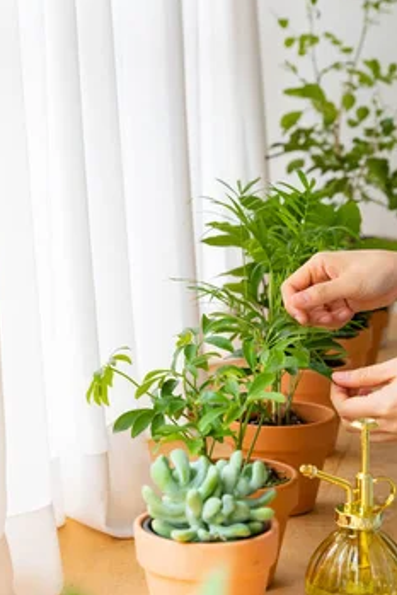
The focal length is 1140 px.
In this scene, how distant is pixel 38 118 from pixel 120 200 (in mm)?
176

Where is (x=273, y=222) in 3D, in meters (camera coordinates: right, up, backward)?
(0.10, 0.10, -1.55)

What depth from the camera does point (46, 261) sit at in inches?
57.6

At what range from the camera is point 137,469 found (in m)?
1.58

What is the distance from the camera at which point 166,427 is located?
1204 millimetres

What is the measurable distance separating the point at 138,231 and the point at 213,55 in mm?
725

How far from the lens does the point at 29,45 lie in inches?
55.8

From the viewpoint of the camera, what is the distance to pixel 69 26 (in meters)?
1.40

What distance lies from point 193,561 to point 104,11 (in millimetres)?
809

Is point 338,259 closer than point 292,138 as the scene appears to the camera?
Yes

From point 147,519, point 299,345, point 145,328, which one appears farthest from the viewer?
point 145,328

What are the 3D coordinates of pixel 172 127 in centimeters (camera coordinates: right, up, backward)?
(-4, 26, -178)

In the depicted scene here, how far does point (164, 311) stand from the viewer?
5.91 feet

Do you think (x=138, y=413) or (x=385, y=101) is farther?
(x=385, y=101)

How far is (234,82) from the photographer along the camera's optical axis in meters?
2.38

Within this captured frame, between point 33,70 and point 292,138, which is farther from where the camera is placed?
point 292,138

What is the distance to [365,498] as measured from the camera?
3.93ft

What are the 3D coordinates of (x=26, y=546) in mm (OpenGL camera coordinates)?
(-188, -272, -1244)

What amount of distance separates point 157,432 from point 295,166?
1.35 meters

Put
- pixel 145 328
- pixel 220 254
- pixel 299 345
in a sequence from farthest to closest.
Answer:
pixel 220 254, pixel 145 328, pixel 299 345

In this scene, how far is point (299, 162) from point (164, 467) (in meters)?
1.48

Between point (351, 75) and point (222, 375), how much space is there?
178cm

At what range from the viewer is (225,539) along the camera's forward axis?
105 cm
